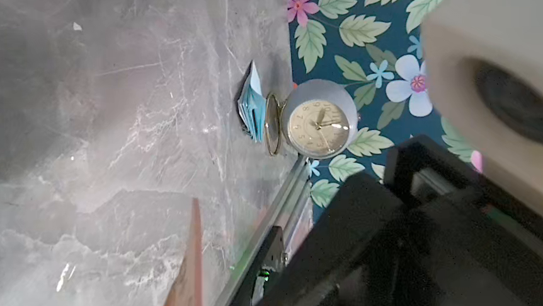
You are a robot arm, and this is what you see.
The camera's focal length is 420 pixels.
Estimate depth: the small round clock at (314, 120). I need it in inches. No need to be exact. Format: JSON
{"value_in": 20}

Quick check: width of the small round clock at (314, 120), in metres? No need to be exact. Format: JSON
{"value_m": 0.09}

